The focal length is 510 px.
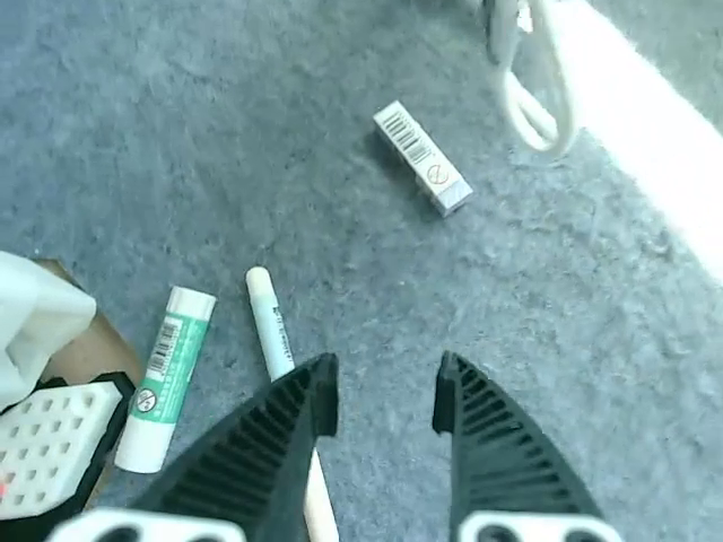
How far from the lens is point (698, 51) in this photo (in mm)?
275

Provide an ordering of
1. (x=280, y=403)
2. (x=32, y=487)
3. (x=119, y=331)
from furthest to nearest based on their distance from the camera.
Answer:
(x=119, y=331), (x=32, y=487), (x=280, y=403)

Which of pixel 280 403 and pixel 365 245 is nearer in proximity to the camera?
pixel 280 403

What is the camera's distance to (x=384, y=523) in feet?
0.734

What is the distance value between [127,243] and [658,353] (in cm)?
25.9

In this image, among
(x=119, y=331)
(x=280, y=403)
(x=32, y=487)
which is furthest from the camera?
(x=119, y=331)

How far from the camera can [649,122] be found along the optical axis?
0.871 feet

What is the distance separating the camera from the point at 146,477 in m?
0.227

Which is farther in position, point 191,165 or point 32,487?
point 191,165

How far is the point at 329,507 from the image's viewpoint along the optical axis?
21.9 cm

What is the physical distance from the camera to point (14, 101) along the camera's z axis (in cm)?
26.2

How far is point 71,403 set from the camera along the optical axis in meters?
0.217

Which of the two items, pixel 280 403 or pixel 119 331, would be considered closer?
pixel 280 403

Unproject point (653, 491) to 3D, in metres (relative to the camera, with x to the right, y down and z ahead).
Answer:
(0.124, 0.098, 0.228)

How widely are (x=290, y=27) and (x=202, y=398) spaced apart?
7.69 inches

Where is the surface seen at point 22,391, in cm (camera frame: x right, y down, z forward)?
(-14.3, 4.8, 20.6)

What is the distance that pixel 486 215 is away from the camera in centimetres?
25.3

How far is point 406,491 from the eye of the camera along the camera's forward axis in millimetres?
226

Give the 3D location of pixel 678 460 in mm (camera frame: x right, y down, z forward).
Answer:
(137, 85, 231)

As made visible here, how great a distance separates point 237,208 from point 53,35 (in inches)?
5.56

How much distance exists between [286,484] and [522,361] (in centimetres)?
17.0

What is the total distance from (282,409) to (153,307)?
0.525 feet

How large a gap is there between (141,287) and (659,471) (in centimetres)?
25.3
